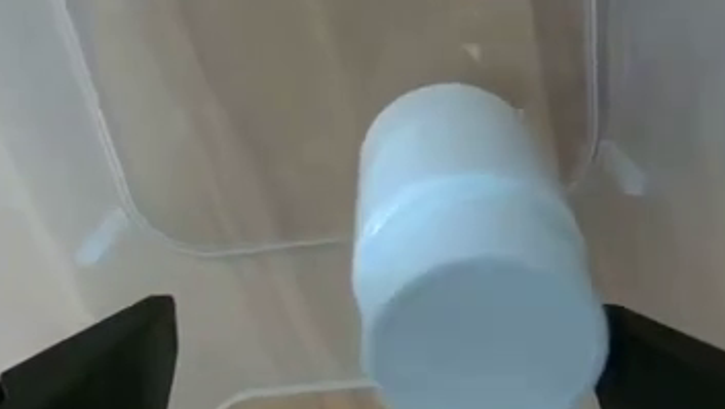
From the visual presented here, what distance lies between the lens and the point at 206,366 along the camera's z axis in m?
0.196

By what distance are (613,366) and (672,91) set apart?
8.1cm

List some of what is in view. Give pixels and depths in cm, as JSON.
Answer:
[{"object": "pill bottle", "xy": [479, 266], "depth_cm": 9.2}, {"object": "basket", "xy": [286, 91], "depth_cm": 16.0}]

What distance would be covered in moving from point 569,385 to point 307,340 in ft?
0.335

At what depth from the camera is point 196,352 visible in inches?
7.64

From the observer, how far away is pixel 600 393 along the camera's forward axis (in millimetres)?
105

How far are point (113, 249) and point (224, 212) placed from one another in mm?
35

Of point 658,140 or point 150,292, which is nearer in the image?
point 658,140

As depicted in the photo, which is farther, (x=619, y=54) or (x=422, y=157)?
(x=619, y=54)

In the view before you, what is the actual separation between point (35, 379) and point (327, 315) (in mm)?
116

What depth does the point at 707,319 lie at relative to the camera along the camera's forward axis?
18.1cm

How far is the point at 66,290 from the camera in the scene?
0.187 m

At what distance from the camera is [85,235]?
0.588ft

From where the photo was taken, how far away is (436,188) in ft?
0.344

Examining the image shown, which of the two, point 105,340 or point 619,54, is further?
point 619,54

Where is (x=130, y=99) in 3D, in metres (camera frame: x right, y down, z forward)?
(-0.057, -0.026, 0.162)

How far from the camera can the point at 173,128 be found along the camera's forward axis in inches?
6.50

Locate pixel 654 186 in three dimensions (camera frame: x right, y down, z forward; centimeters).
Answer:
(7.1, -0.4, 16.5)
